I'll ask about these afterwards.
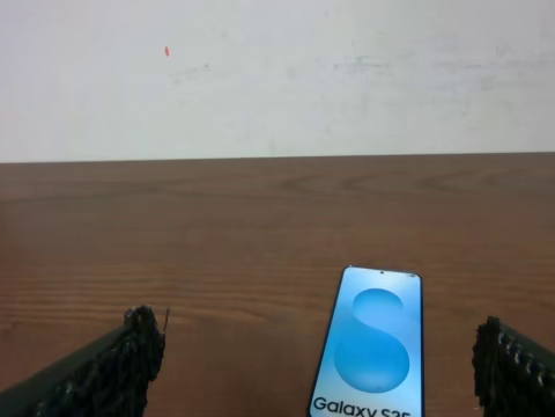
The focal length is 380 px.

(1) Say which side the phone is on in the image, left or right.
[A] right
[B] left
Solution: [A] right
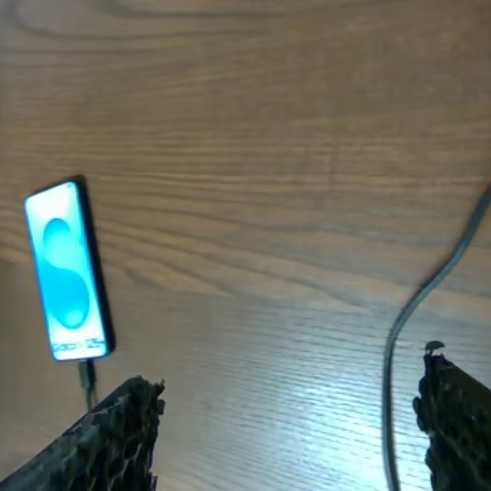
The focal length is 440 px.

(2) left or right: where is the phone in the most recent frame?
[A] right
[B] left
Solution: [B] left
